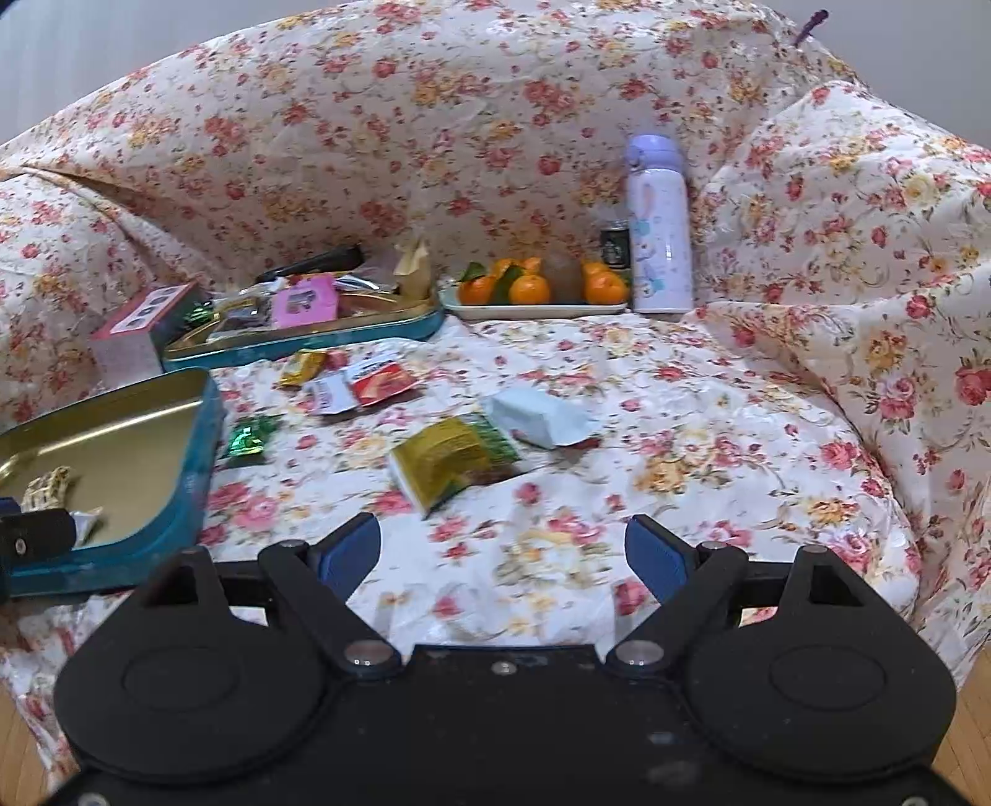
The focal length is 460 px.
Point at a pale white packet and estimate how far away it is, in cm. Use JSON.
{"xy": [538, 418], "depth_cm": 25.8}
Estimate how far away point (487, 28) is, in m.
0.381
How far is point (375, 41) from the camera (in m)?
0.377
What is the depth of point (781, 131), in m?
0.336
